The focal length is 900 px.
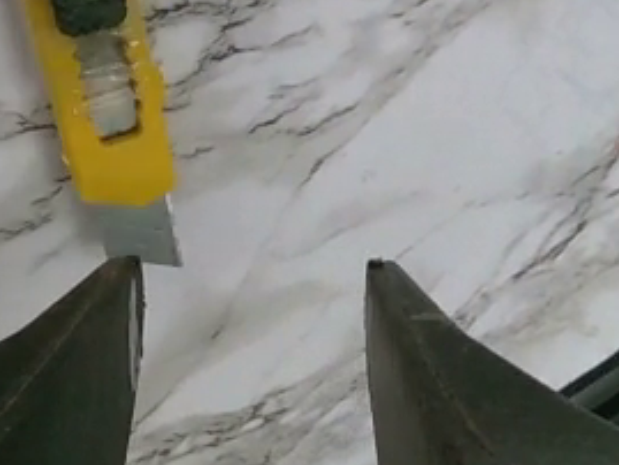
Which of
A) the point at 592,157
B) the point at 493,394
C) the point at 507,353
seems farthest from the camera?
the point at 507,353

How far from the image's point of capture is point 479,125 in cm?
25.2

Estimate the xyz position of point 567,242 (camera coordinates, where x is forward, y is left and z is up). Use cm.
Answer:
(29.5, -8.4, -0.3)

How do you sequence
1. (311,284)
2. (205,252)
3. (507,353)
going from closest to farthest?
(205,252) → (311,284) → (507,353)

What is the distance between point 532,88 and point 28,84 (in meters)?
0.140

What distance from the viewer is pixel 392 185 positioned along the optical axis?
24.8 centimetres

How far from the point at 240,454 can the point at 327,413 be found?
0.030m

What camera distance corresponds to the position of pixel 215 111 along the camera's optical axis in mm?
211

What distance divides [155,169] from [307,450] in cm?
12.6

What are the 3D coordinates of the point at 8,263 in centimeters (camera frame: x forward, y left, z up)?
(20.7, 6.9, -0.7)

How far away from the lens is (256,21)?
0.204 metres

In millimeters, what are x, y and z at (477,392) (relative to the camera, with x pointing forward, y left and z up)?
(92, -17, -16)

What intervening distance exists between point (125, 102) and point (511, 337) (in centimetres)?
17.1

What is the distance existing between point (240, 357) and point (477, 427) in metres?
0.177

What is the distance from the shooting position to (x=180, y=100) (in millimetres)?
205

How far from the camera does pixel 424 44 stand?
229 mm

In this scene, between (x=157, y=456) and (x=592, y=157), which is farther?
(x=592, y=157)

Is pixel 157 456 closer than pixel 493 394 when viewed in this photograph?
No

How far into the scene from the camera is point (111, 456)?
0.413 feet

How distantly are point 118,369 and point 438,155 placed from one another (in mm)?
142

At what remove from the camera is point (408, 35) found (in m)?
0.225

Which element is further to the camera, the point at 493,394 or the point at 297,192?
the point at 297,192

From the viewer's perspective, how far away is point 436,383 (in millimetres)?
94
